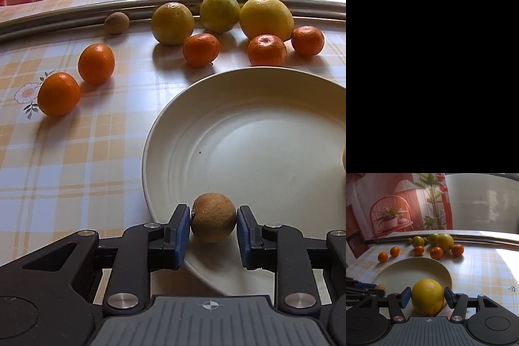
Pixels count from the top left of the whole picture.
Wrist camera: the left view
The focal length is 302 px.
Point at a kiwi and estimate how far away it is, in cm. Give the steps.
Position in the image: (213, 217)
Edges: (213, 192), (213, 243)
Apparent span = 243 - 192 = 51 px
Physical span ≈ 2.6 cm
Distance from the camera = focal length * physical span / apparent span = 302 * 2.6 / 51 = 15.4 cm
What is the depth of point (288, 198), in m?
0.194
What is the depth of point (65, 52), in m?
0.301
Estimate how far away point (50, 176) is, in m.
0.197
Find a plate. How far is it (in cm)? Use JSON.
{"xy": [177, 127], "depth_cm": 21.2}
